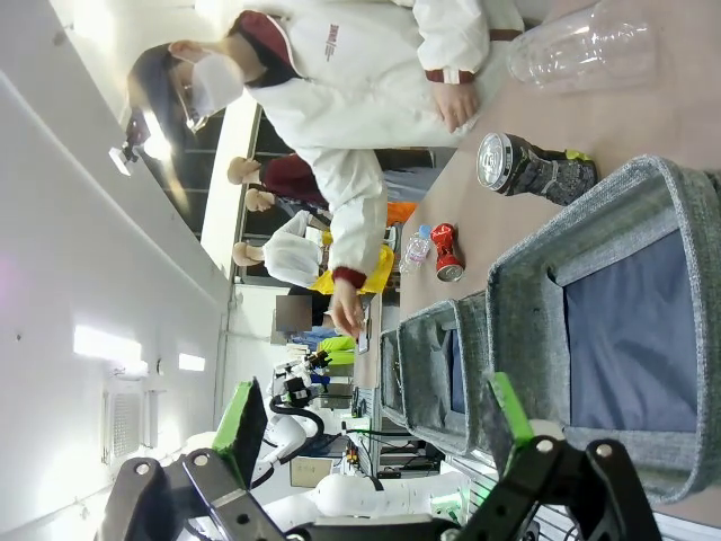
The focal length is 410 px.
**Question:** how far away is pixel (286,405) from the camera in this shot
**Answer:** It's roughly 113.9 cm from the lens.

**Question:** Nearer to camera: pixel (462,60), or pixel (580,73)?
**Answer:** That's pixel (580,73).

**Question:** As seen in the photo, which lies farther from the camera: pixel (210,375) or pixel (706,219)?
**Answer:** The farther one is pixel (210,375).

